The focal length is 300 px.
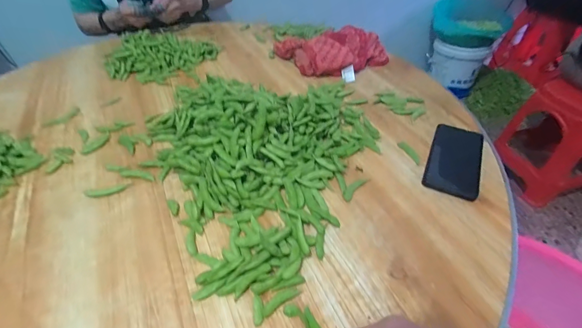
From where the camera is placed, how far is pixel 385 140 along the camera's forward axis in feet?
1.762

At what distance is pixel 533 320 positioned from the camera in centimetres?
55.9

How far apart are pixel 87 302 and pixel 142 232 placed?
10.0 centimetres

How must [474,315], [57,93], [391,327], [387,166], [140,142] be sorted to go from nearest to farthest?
[391,327], [474,315], [387,166], [140,142], [57,93]

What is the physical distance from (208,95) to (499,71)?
2.439m

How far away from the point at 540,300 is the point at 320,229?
18.79 inches

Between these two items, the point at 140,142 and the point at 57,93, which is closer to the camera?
the point at 140,142

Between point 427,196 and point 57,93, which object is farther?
point 57,93

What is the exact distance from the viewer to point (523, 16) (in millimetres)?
2154

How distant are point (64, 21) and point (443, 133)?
1443 mm

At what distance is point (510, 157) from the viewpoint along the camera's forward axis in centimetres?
148.6

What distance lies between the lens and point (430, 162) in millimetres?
483

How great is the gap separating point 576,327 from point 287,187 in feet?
1.781

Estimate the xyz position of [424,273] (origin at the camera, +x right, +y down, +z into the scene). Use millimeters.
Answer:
(159, 130, 357)

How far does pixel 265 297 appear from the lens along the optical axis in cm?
34.7

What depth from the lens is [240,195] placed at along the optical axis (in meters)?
0.433

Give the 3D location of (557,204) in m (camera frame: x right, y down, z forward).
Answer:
(1.266, 0.191, 1.421)

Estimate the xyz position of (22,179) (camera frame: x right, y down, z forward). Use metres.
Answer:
(-0.448, 0.026, 0.499)

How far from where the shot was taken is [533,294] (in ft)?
1.844

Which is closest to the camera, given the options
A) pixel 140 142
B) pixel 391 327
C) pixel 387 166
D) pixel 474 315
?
pixel 391 327

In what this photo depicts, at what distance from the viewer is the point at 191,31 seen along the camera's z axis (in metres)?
0.937

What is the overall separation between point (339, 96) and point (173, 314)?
49.0cm

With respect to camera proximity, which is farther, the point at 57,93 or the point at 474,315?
the point at 57,93
